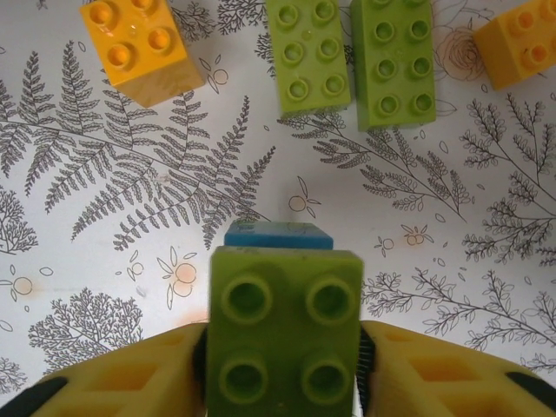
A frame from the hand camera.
The range from the camera to the blue brick at 278,235 is 90 mm.
Between the spot at pixel 43,145 and the spot at pixel 92,364, the object deeper in the scene is the spot at pixel 43,145.
The range from the camera to the green block at 284,286 is 71 mm.
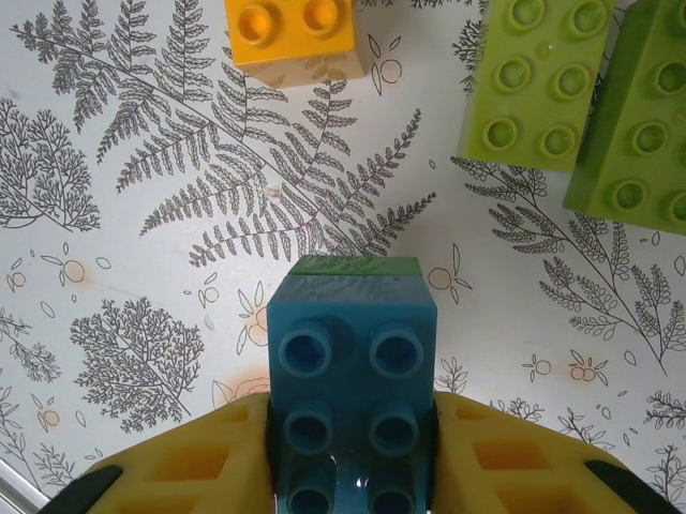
The range from the camera to the single orange brick at 293,33 is 103 mm.
Between the spot at pixel 38,205 and the lime-green brick at 536,79, the object deeper in the scene is the spot at pixel 38,205.
The range from the camera to the blue brick at 352,342 is 80 mm.
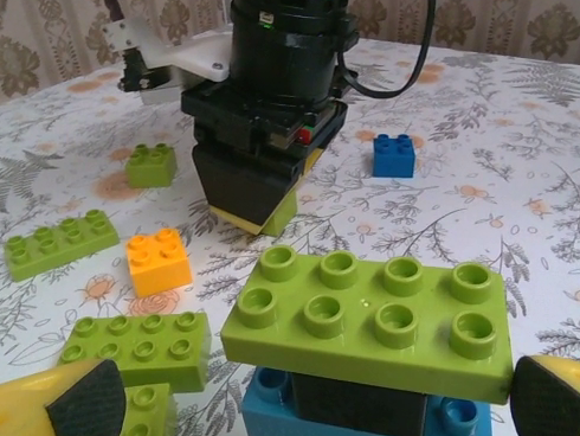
The range from the camera to the blue brick at 394,155 is 350 mm.
Between the orange brick at 158,261 and the spot at pixel 343,404, the object deeper in the scene is the orange brick at 158,261.
The range from the camera to the spot at pixel 19,354 is 236 mm.
